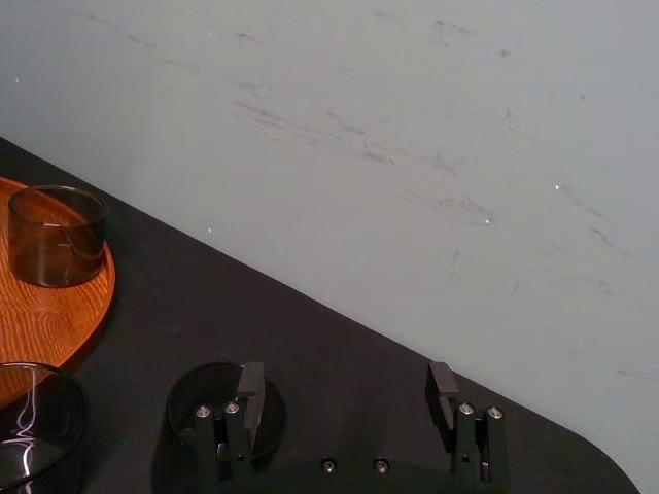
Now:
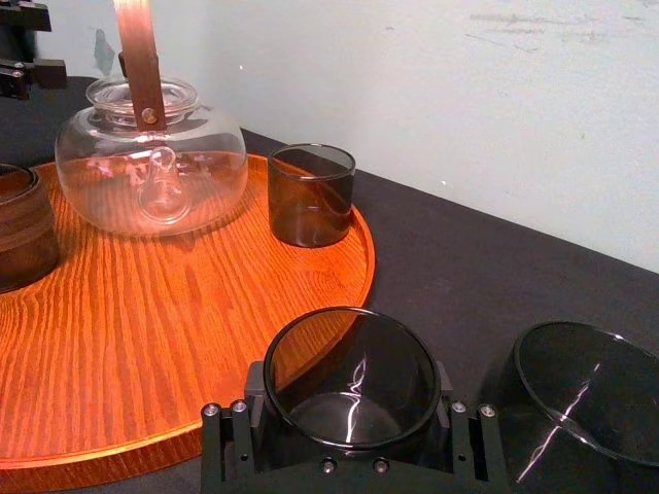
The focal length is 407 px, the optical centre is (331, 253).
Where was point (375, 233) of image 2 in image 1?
[127, 274]
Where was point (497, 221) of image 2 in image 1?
[247, 270]
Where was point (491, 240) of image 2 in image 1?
[235, 286]
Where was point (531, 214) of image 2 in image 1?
[275, 266]
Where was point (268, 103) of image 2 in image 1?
[45, 124]
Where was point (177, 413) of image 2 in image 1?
out of view
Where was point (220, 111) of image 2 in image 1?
out of view
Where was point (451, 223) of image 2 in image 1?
[205, 269]
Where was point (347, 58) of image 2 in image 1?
[129, 104]
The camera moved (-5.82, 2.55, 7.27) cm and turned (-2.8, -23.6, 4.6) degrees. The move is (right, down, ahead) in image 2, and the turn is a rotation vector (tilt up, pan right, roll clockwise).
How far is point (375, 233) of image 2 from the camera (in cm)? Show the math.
In image 1: (127, 274)
Lens distortion: small
Without the rotation = (127, 274) rotated by (2.8, 23.6, -4.6) degrees = (311, 261)
Disparity in x = 311 - 375 = -64 px
Pixels from centre = 311 - 331 = -20 px
Depth = (focal length * move right - pixels from centre * move ahead) / disparity = (407 * (-5.82) - (-20) * 7.27) / (-64) = (-2368.74 - (-145.4)) / (-64) = -2223.34 / (-64) = 34.7 cm
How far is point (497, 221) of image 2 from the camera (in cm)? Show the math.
In image 1: (247, 270)
Lens distortion: small
Without the rotation = (247, 270) rotated by (2.8, 23.6, -4.6) degrees = (418, 250)
Disparity in x = 418 - 497 = -79 px
Pixels from centre = 418 - 331 = 87 px
Depth = (focal length * move right - pixels from centre * move ahead) / disparity = (407 * (-5.82) - 87 * 7.27) / (-79) = (-2368.74 - 632.49) / (-79) = -3001.23 / (-79) = 38.0 cm
